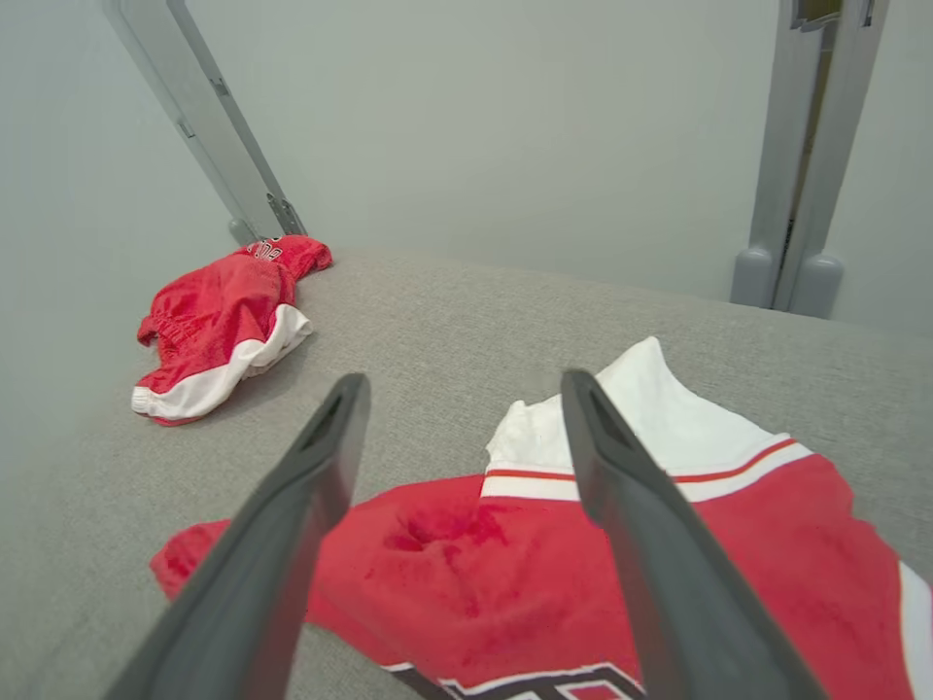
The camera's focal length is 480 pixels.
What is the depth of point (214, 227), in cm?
105.2
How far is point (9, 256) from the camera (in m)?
0.791
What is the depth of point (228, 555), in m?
0.065
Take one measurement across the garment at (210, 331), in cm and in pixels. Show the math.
True size ~ 23.7 cm
Opposite edges: (134, 388), (326, 247)
Size in the image = sqrt((326 - 134)**2 + (388 - 247)**2) = 238 px
